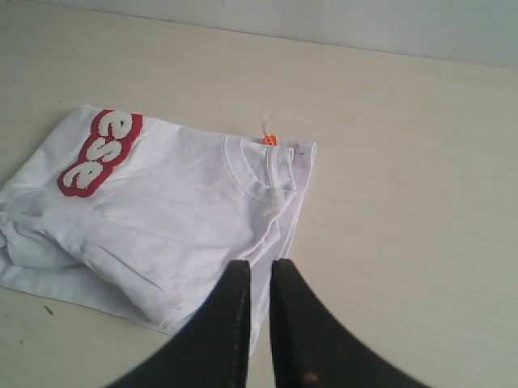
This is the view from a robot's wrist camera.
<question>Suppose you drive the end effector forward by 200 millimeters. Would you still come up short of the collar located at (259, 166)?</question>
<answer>yep</answer>
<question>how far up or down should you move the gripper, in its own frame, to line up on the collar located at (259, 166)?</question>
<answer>66 millimeters down</answer>
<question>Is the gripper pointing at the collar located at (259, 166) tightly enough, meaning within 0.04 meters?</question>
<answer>nope</answer>
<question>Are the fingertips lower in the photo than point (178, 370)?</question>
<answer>nope</answer>
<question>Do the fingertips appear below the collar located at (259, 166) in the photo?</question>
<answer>yep</answer>
